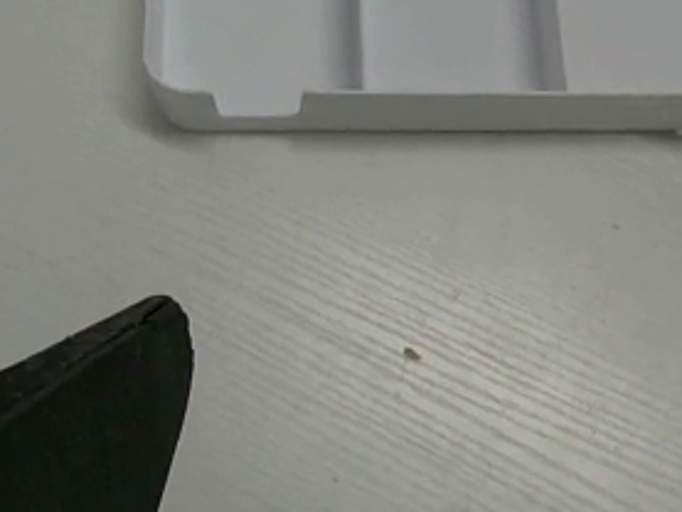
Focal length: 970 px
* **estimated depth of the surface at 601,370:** 0.38 metres
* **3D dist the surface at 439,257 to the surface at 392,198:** 0.03 metres
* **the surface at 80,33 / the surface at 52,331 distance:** 0.12 metres
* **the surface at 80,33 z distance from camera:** 0.40 metres
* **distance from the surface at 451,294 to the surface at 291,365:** 0.07 metres
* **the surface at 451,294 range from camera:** 0.38 metres
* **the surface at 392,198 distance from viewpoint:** 0.39 metres
